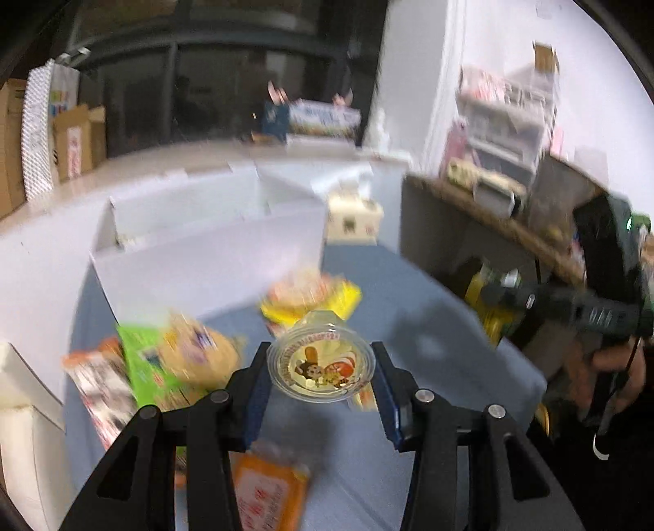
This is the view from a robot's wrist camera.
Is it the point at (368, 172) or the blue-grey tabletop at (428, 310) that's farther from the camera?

It would be the point at (368, 172).

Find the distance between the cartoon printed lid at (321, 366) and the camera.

108 millimetres.

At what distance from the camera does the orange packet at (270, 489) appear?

Estimated at 138 millimetres.

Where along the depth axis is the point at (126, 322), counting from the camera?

It's about 209 millimetres away.

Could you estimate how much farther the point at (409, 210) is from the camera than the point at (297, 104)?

It's 138 millimetres farther away.

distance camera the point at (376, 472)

Roughly 169 millimetres.

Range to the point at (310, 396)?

I'd estimate 109 millimetres.

